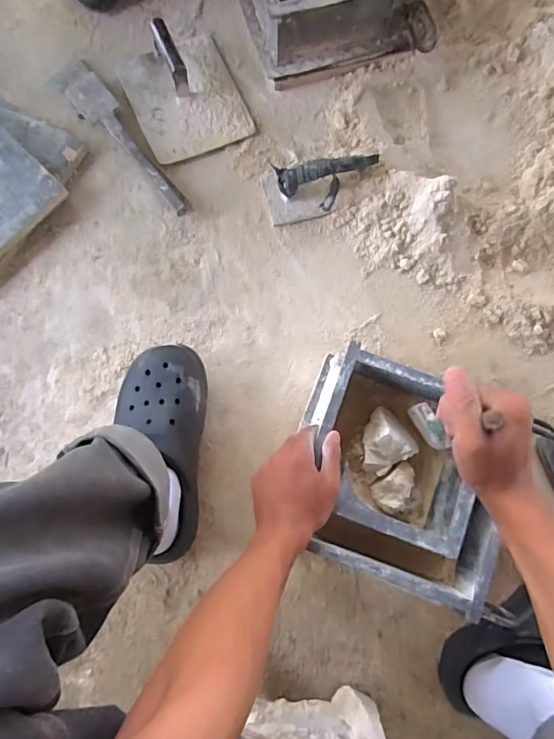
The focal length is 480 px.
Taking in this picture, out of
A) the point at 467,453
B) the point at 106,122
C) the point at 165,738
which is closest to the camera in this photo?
the point at 165,738

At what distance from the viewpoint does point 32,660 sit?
0.219 meters

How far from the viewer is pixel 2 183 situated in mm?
714

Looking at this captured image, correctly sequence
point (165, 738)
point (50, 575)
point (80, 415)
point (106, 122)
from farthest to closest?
point (106, 122), point (80, 415), point (50, 575), point (165, 738)

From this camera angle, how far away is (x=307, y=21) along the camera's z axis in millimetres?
724

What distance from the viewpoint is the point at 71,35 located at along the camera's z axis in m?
0.792

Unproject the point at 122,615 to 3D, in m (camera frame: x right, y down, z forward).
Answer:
(-0.202, 0.320, 0.628)

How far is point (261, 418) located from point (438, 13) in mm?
745

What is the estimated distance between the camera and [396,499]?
573mm

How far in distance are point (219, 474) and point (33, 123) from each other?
2.003 feet

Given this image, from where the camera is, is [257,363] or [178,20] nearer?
[257,363]

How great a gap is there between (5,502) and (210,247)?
0.524 metres

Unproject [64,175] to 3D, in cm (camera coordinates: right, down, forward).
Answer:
(-32.6, -29.7, 74.0)

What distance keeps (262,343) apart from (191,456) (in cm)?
19.4

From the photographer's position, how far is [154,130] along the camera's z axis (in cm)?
76.5

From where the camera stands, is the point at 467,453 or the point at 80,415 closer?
the point at 467,453

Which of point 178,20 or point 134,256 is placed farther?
point 178,20

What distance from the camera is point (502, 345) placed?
720 mm

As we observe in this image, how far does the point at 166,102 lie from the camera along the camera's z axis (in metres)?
0.779

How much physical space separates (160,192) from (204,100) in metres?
0.181

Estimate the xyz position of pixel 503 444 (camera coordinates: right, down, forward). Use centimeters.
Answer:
(17.3, 5.7, 36.7)

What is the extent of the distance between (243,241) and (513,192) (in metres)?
0.428

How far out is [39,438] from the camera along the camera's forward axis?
2.203ft
